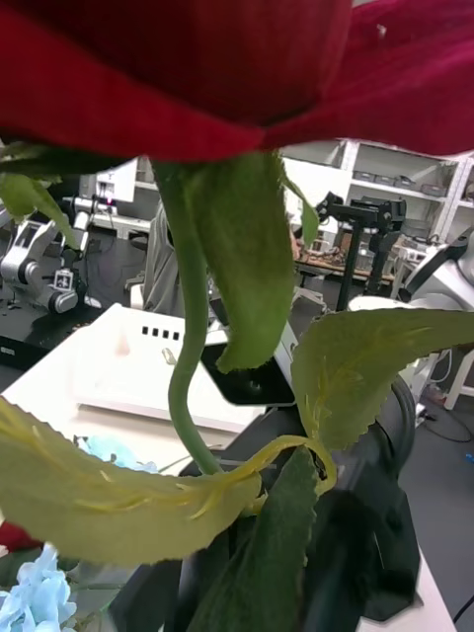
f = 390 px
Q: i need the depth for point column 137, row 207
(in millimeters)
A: 3083 millimeters.
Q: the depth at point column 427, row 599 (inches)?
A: It's about 19.1 inches away.
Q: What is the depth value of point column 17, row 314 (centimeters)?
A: Maybe 236.1 centimeters.
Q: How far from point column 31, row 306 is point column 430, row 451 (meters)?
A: I'd say 2.539 meters.
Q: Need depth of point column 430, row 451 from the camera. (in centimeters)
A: 208.6 centimeters from the camera.
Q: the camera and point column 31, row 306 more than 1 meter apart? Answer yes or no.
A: Yes
